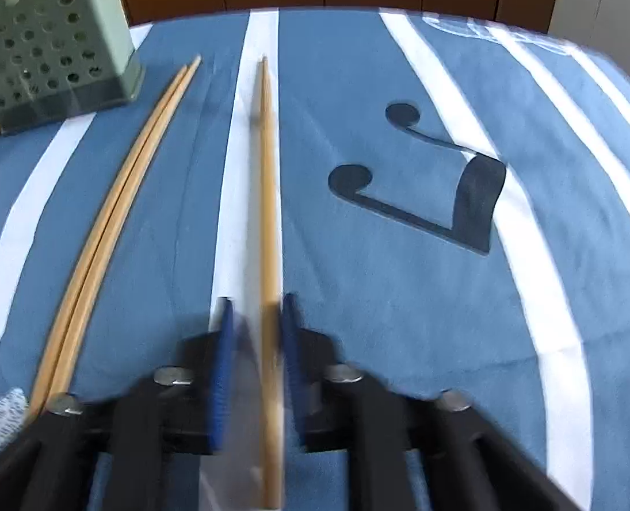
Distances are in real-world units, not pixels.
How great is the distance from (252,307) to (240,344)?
15mm

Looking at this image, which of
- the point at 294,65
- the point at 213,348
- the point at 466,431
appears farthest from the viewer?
the point at 294,65

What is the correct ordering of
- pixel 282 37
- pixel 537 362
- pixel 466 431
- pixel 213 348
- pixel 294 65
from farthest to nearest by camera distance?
pixel 282 37, pixel 294 65, pixel 537 362, pixel 213 348, pixel 466 431

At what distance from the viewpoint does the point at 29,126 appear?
0.19 m

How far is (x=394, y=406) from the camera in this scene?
7.4cm

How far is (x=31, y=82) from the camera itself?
166 mm

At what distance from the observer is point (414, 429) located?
2.99 inches

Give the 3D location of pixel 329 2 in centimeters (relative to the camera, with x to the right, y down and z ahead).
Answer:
(9.5, -95.4, 110.9)

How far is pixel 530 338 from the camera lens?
0.424ft

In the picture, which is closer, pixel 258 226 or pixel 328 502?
pixel 328 502

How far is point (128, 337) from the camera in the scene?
0.12 meters

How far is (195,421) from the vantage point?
0.07m

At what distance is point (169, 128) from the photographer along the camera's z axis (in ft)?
0.62

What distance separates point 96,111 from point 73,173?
0.216 ft

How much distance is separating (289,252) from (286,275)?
11mm

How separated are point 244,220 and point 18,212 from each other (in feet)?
0.46

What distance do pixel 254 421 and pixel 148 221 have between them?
102 millimetres

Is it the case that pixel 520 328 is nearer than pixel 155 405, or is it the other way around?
pixel 155 405

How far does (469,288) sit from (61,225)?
0.651ft

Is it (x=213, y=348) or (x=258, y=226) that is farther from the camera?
(x=258, y=226)

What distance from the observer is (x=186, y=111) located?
0.20m

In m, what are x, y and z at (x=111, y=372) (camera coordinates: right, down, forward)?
(-0.076, 0.048, 0.115)

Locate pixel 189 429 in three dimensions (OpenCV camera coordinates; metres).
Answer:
(-0.026, 0.039, 0.067)
